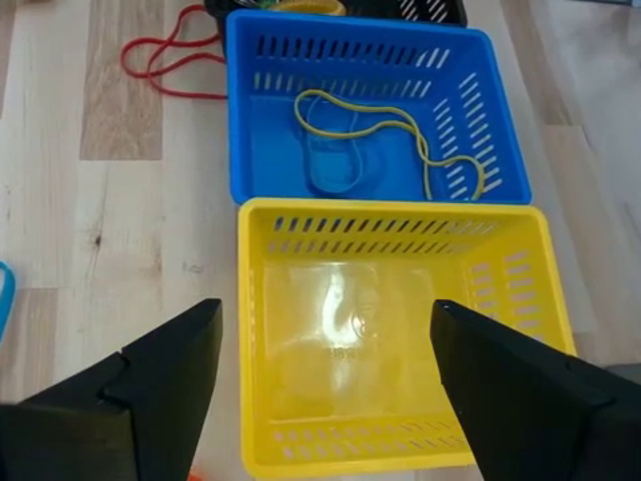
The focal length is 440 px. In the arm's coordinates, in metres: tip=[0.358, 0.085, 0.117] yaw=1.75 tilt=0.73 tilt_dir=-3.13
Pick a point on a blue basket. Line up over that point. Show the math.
Blue basket: at (373, 114)
Where the gripper would land: (268, 362)
Offset right in the picture ≈ 0.066 m
Offset up in the picture ≈ 0.160 m
Picture right, in the arm's axes = (cos(yaw), sin(yaw)) = (cos(1.75), sin(1.75)) = (-0.178, 0.984)
Picture up, in the arm's axes = (-sin(yaw), cos(yaw)) = (-0.984, -0.178)
Move = offset right * picture right + offset up * picture up = 0.066 * (-0.178, 0.984) + 0.160 * (-0.984, -0.178) = (-0.169, 0.036) m
Target = tip + move = (0.358, 0.085) + (-0.169, 0.036) = (0.189, 0.121) m
Distance to move = sqrt((-0.169)^2 + 0.036^2) = 0.173 m
Lined up before moving (within 0.02 m)? 0.173 >= 0.02, so no
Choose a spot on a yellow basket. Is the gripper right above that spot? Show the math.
Yellow basket: at (394, 333)
Where the gripper would land: (268, 362)
Offset right in the picture ≈ 0.071 m
Offset up in the picture ≈ 0.017 m
Picture right, in the arm's axes = (cos(yaw), sin(yaw)) = (cos(1.75), sin(1.75)) = (-0.178, 0.984)
Picture up, in the arm's axes = (-sin(yaw), cos(yaw)) = (-0.984, -0.178)
Move = offset right * picture right + offset up * picture up = 0.071 * (-0.178, 0.984) + 0.017 * (-0.984, -0.178) = (-0.029, 0.067) m
Target = tip + move = (0.358, 0.085) + (-0.029, 0.067) = (0.329, 0.152) m
Distance to move = sqrt((-0.029)^2 + 0.067^2) = 0.073 m
Lined up (within 0.02 m)? 0.073 >= 0.02, so no
